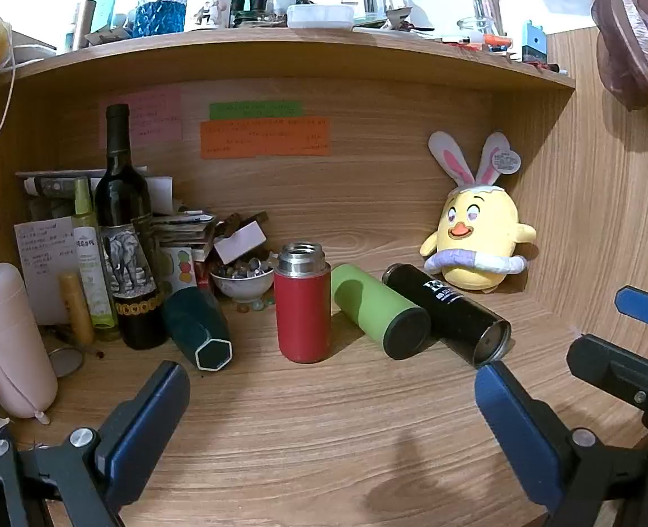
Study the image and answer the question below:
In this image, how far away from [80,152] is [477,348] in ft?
2.126

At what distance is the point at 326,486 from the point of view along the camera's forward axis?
22.4cm

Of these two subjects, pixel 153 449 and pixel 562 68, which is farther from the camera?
pixel 562 68

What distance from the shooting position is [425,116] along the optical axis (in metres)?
0.555

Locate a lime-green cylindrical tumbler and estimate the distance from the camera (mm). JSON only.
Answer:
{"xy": [378, 315], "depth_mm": 382}

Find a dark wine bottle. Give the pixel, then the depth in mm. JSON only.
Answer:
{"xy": [129, 245], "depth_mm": 341}

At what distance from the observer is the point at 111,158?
12.64 inches

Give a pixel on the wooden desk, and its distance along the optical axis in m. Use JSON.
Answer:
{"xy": [311, 459], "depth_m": 0.251}

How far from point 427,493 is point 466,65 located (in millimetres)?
455

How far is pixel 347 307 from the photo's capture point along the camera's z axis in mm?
446

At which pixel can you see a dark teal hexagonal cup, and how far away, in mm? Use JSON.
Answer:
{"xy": [199, 327], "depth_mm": 347}

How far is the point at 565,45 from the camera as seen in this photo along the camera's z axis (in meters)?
0.344

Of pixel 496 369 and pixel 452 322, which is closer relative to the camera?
pixel 496 369

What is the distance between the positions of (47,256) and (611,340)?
769 millimetres

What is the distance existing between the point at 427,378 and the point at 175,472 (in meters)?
0.268

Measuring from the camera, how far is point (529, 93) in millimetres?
453

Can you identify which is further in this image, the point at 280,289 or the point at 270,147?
the point at 270,147

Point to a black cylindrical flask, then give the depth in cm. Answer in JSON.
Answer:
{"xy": [448, 312], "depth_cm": 38.1}

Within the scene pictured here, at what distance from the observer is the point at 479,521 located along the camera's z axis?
0.178 m

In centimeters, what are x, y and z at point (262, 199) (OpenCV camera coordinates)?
(-10.1, -10.6, 55.4)

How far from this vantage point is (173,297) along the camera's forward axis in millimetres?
380

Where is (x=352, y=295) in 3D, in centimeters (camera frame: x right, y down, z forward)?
(3.6, 4.1, 44.0)
